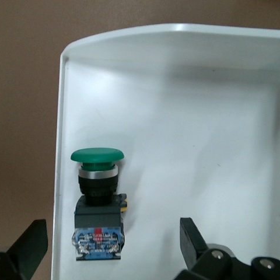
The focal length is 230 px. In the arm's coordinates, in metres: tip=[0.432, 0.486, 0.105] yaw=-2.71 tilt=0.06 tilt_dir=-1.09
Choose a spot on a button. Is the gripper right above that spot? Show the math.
Button: at (96, 201)
Where the gripper would land: (115, 211)
Error right in the picture ~ -0.016 m
Error up in the picture ~ 0.008 m
Picture right, in the arm's axes = (cos(yaw), sin(yaw)) = (cos(-2.71), sin(-2.71)) = (-0.908, -0.418)
Picture up, in the arm's axes = (-sin(yaw), cos(yaw)) = (0.418, -0.908)
Move = error right * picture right + error up * picture up = -0.016 * (-0.908, -0.418) + 0.008 * (0.418, -0.908) = (0.018, -0.001) m
New position = tip + move = (0.432, 0.486) + (0.018, -0.001) = (0.450, 0.485) m
Distance to move = sqrt(0.018**2 + (-0.001)**2) = 0.018 m
Lined up (within 0.02 m)? 0.018 < 0.02, so yes
